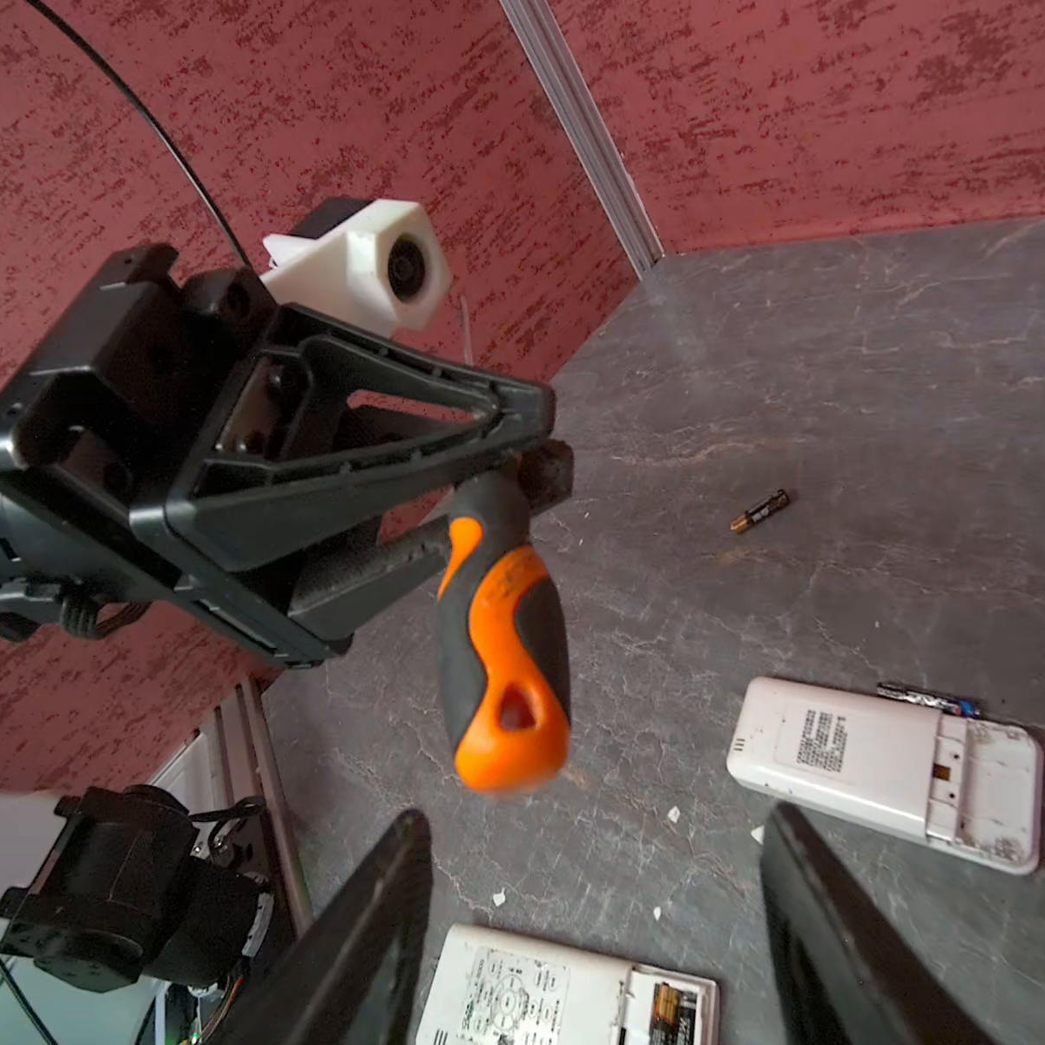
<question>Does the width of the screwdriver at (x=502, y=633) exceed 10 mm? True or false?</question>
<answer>true</answer>
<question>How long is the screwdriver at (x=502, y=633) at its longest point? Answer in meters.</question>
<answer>roughly 0.06 m</answer>
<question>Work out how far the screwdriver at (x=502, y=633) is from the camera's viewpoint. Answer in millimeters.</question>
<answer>roughly 104 mm</answer>
